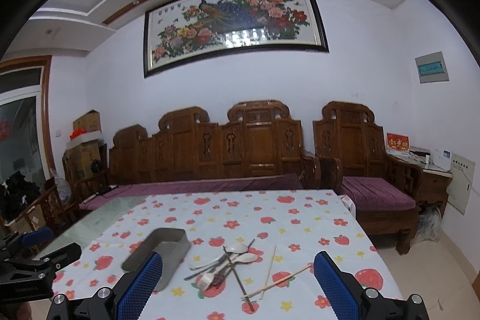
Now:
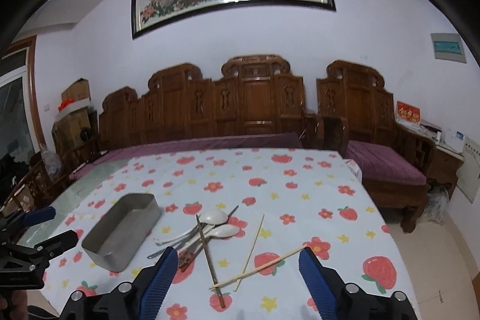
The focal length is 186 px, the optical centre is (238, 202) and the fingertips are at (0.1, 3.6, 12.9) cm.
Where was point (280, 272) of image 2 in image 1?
[292, 284]
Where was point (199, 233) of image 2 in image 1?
[227, 260]
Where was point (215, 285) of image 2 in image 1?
[245, 296]
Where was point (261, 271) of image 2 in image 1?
[278, 285]
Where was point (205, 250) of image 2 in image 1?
[234, 272]
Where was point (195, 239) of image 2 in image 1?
[224, 264]
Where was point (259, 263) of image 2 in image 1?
[276, 279]
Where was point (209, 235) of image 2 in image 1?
[235, 261]
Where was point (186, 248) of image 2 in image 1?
[217, 271]
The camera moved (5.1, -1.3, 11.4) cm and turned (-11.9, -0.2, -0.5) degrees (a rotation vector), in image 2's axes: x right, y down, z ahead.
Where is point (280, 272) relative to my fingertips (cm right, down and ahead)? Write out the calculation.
Match in image 1: (292, 284)
Lens distortion: too large to triangulate
Depth: about 29.0 cm
Right of the camera: about 7.1 cm
Down from the camera: about 11.8 cm
Offset = (right, down, depth) - fingertips = (7.1, 11.8, 29.0) - (0.1, 3.6, 12.9) = (7.0, 8.2, 16.1) cm
Between the fingers? no
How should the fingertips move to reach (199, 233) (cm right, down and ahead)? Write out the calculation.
Match in image 1: (227, 260)
Lens distortion: small
Without the rotation = (227, 260) rotated by (11.9, 0.2, 0.5) degrees = (228, 220)
Disparity in x = 228 - 199 = 29 px
Pixels from centre = 228 - 238 = -10 px
Depth = (focal length * move right - pixels from centre * move ahead) / disparity = (186 * 5.1 - (-10) * 11.4) / 29 = (948.6 - (-114)) / 29 = 1062.6 / 29 = 36.6 cm
Right of the camera: about -7.8 cm
Down from the camera: about 6.4 cm
Offset = (right, down, depth) - fingertips = (-7.8, 6.4, 36.6) - (0.1, 3.6, 12.9) = (-7.9, 2.8, 23.7) cm
Between the fingers? no
